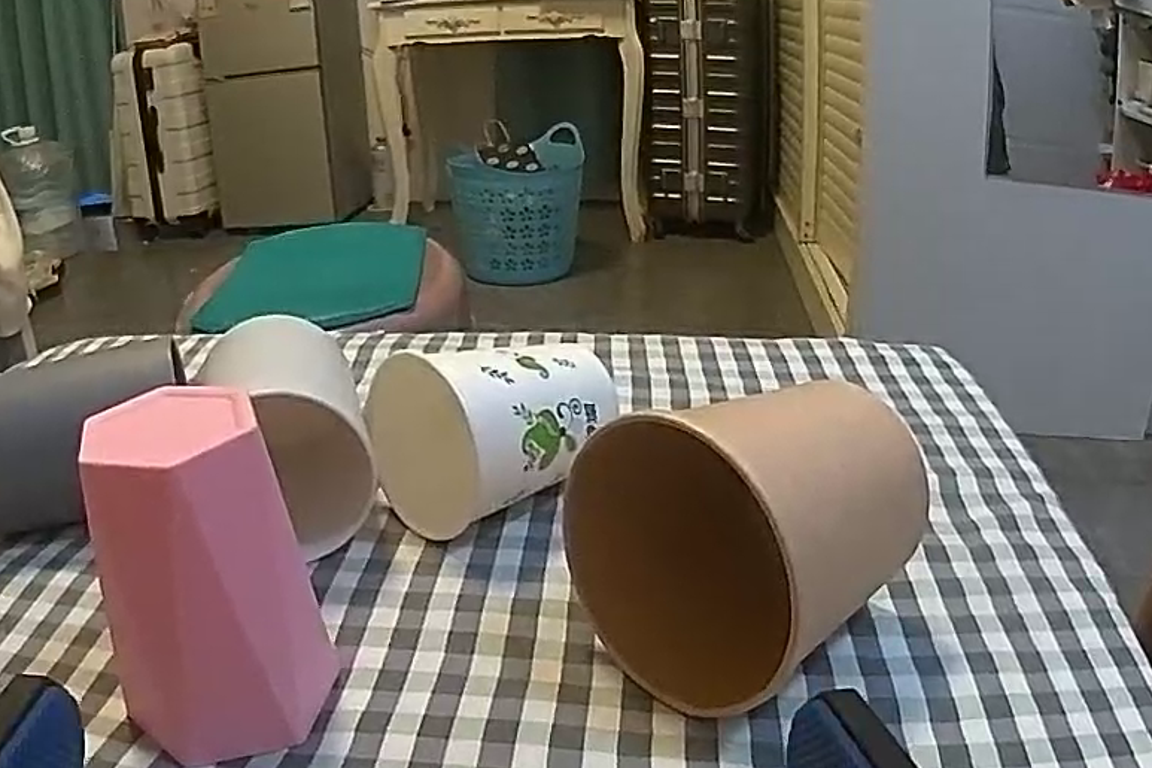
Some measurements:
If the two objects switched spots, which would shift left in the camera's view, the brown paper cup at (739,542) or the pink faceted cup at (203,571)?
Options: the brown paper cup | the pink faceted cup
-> the brown paper cup
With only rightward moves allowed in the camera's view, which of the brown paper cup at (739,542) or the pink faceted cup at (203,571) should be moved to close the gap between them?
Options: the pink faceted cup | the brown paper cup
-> the pink faceted cup
